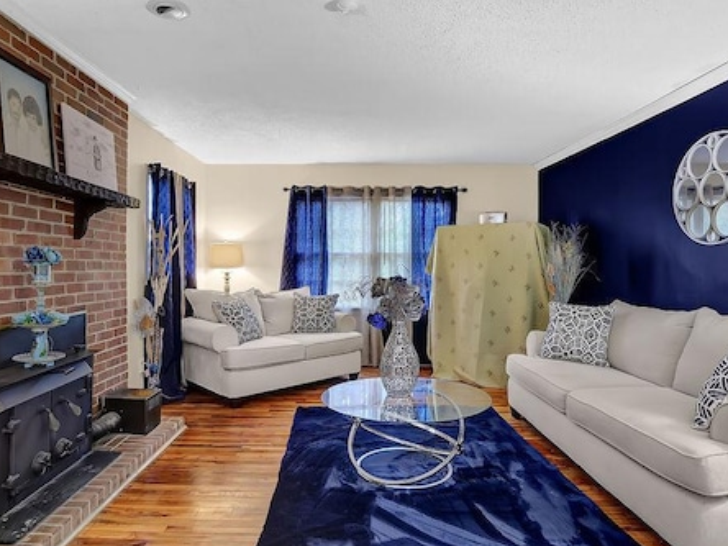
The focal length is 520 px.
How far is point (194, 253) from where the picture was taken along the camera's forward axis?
5123 mm

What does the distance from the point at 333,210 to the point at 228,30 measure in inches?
133

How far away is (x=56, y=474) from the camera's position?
243cm

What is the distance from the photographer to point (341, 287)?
585 centimetres

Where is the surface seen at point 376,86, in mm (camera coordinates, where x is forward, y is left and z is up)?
(3303, -74, 1192)

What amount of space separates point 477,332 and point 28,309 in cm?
366

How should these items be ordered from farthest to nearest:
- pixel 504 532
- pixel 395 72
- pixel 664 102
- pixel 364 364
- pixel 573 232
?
pixel 364 364
pixel 573 232
pixel 664 102
pixel 395 72
pixel 504 532

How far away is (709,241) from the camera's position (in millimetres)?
3277

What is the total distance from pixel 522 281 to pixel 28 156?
13.1ft

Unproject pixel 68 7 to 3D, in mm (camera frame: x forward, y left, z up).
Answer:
(2291, 1344, 1205)

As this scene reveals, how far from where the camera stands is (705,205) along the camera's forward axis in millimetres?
3282

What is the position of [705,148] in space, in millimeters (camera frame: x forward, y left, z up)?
(3276, -2095, 767)

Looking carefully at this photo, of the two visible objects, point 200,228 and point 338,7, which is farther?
point 200,228

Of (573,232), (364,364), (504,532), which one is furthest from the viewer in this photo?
(364,364)

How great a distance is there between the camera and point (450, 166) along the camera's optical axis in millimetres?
5941

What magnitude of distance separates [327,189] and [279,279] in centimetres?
114

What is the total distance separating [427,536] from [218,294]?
3138mm

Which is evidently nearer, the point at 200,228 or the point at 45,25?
the point at 45,25

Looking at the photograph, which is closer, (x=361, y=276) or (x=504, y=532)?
(x=504, y=532)

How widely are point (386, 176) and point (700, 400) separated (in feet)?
13.5

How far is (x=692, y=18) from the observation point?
2.48 metres

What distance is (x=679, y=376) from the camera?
2953 millimetres

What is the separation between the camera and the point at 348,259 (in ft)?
19.2
